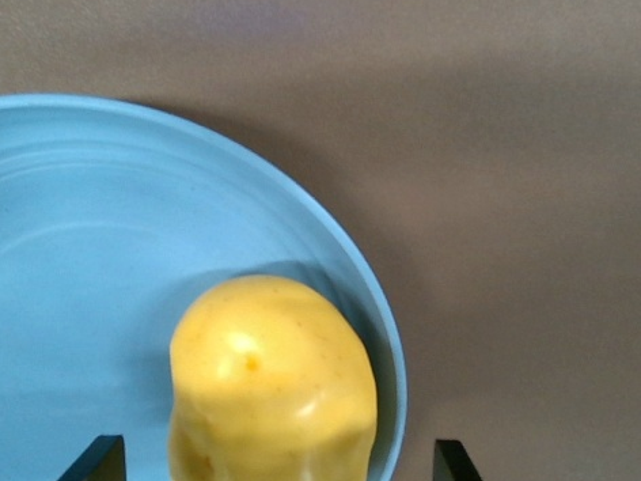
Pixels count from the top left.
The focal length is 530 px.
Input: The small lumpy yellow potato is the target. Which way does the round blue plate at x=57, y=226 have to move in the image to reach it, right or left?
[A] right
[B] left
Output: A
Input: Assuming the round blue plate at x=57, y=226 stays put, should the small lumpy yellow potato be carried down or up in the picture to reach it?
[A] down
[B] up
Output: B
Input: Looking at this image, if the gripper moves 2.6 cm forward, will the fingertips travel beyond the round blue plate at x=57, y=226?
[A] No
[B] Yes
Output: B
